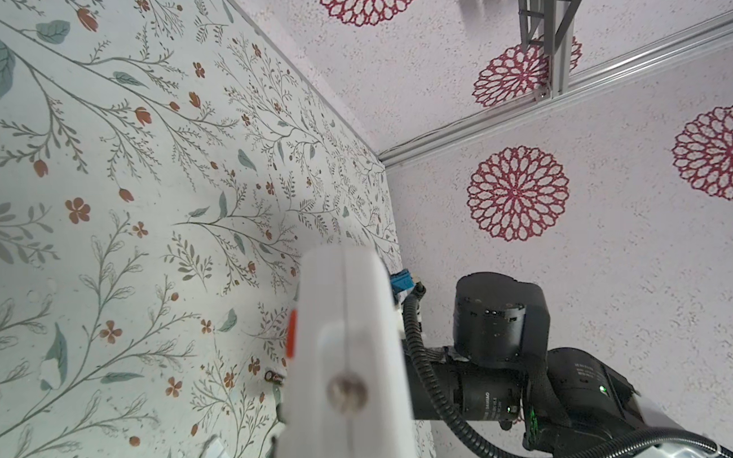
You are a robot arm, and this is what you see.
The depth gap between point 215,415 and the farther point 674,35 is 47.2 cm.
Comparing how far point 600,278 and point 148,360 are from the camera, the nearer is point 148,360.
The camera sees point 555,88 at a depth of 82.6 cm.
